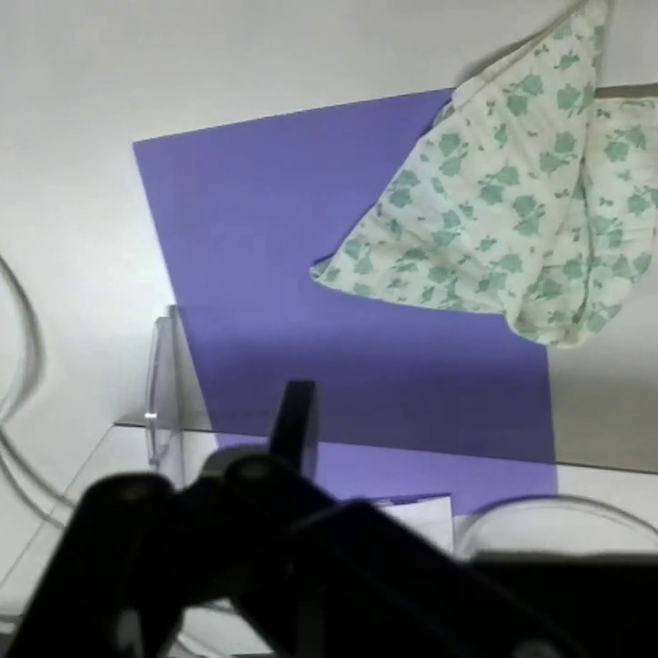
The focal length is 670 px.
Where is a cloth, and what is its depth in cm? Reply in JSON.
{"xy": [531, 211], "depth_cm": 40.5}
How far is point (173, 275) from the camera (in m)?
0.476
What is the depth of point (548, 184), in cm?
40.4
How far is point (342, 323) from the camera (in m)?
0.484
